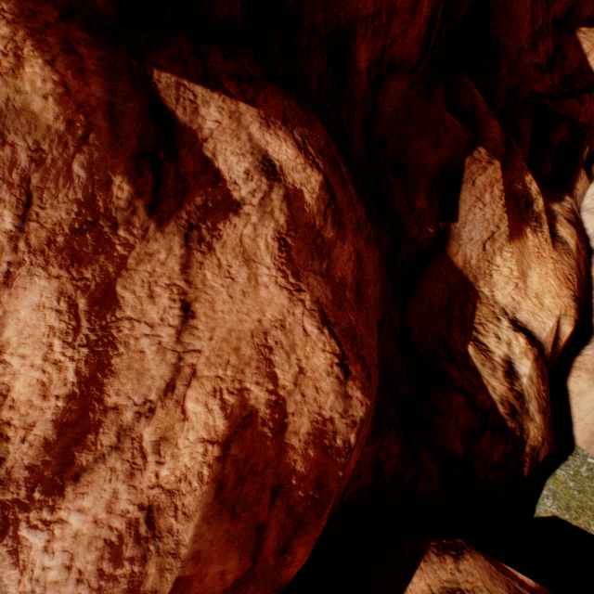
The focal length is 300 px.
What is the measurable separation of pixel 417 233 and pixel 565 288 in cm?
277

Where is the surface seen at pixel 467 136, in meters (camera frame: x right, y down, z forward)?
(2.54, -2.39, 4.44)

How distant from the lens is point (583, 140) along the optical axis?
6516mm

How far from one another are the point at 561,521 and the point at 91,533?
5.68 m

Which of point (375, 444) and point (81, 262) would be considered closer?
point (81, 262)

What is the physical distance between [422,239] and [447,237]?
1.52ft

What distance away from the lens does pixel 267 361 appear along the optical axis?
81.2 inches

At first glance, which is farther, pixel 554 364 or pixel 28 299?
pixel 554 364

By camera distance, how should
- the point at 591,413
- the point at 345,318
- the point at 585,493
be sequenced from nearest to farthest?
the point at 345,318 < the point at 585,493 < the point at 591,413

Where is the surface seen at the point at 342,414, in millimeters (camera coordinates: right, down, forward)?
(332, 848, 2145)

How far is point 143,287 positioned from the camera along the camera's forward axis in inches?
76.4

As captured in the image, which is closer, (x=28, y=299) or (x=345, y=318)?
(x=28, y=299)

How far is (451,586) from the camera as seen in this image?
91.7 inches

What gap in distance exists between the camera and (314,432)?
2057 millimetres

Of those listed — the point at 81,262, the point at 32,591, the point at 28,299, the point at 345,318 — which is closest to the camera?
the point at 32,591

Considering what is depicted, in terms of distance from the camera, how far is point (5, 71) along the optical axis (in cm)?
172

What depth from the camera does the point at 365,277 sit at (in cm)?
304

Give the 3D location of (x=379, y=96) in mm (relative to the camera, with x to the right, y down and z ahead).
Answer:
(1097, -2670, 3965)

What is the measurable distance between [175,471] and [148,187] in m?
1.84

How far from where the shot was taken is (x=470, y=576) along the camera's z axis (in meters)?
2.33

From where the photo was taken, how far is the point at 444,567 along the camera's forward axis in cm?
247

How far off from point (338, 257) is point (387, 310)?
1.06 metres

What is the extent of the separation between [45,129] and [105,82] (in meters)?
0.58
